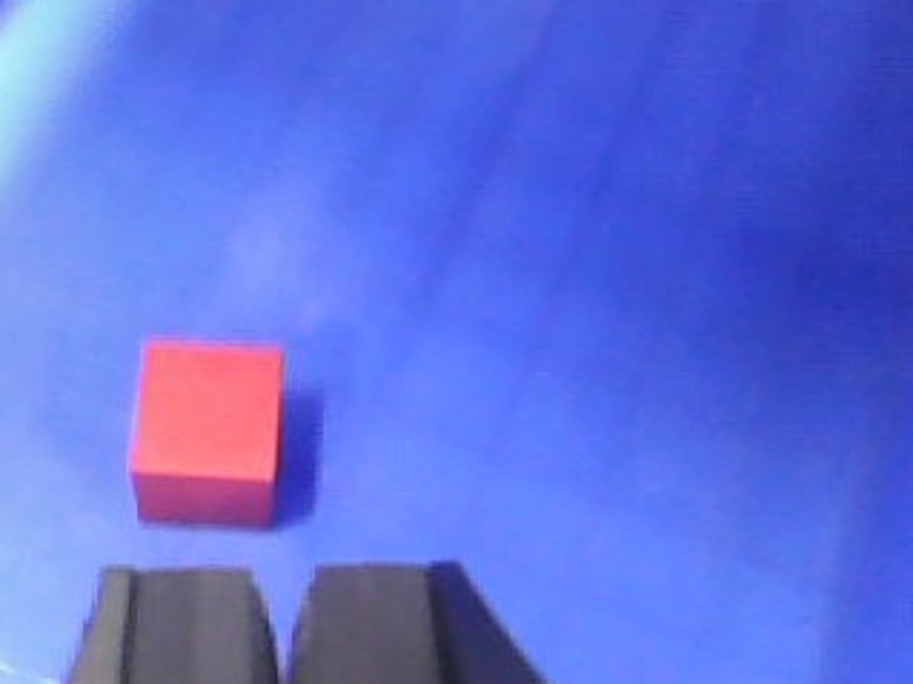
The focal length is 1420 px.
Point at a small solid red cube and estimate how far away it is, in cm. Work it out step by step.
Pixel: (210, 433)
Edge pixels: (202, 521), (212, 344)
Size in pixels = √((212 - 202)² + (521 - 344)²) = 177 px
Real size ≈ 4.5 cm
Depth = focal length × real size / size in pixels = 1420 × 4.5 / 177 = 36.1 cm
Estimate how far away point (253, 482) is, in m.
0.343
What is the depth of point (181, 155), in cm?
44.3
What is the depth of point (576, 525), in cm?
37.1
